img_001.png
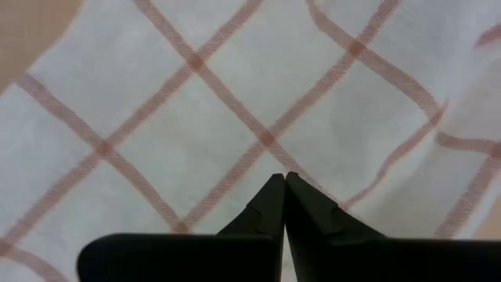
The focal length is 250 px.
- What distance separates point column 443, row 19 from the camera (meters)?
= 0.157
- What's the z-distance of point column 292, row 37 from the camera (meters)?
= 0.152
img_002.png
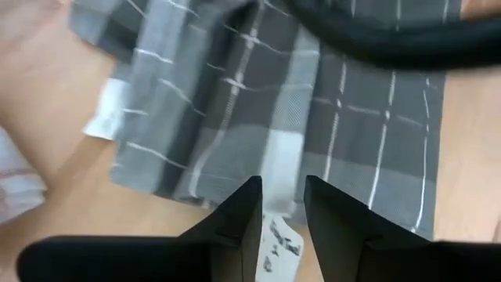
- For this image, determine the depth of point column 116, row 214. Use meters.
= 0.157
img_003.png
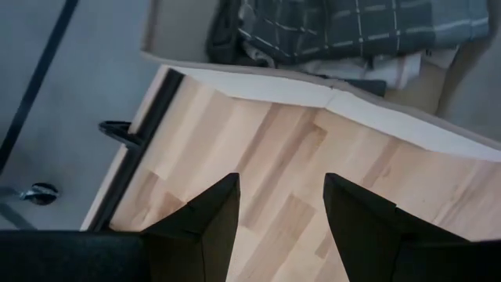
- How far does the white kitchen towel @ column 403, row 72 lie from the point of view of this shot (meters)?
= 0.302
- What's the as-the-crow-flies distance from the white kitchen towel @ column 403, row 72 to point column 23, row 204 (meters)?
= 1.797
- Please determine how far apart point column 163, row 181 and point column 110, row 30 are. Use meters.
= 1.179
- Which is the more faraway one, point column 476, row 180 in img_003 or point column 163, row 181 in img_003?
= point column 163, row 181 in img_003
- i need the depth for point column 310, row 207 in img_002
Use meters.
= 0.092
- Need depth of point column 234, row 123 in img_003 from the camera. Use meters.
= 0.373
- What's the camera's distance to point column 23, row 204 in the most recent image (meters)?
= 1.344
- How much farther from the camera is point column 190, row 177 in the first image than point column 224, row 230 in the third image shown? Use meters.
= 0.071
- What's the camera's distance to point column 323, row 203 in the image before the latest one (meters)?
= 0.079
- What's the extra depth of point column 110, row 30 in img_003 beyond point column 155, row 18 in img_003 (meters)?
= 1.063
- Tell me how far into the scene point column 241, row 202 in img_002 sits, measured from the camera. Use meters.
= 0.077
